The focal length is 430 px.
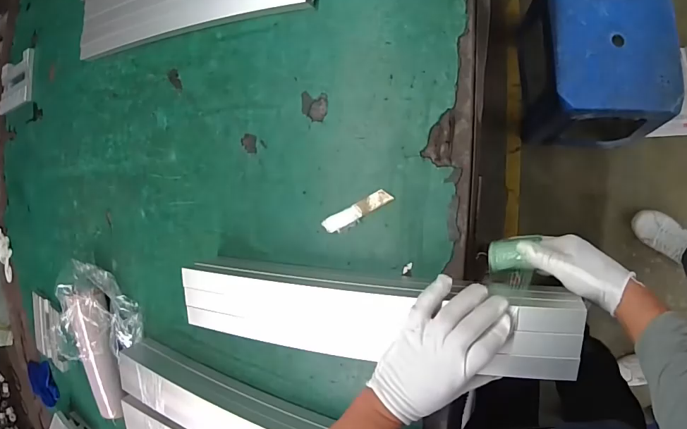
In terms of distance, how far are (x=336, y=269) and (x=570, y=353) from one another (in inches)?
11.82

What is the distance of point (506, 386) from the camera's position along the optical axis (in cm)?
80.5

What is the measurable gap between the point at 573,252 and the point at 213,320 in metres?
0.445

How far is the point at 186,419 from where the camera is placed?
1.882 feet

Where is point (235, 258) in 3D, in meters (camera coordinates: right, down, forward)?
(-0.154, 0.061, 0.601)

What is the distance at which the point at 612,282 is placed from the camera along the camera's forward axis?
1.253 feet

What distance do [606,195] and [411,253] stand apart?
79.9 centimetres

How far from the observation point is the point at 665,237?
881mm

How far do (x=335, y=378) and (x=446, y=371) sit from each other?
232mm

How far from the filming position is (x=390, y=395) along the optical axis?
40.8 centimetres

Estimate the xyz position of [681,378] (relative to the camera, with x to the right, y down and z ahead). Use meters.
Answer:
(0.304, 0.152, 0.285)

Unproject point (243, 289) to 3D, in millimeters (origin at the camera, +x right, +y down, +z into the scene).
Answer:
(-126, 92, 528)

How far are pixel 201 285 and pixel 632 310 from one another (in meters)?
0.511

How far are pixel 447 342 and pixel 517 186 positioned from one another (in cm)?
83.1

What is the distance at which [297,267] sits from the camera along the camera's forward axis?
1.867 feet

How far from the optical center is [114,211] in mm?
682

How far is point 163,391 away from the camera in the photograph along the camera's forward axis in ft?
1.923

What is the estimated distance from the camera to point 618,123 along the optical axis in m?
1.030
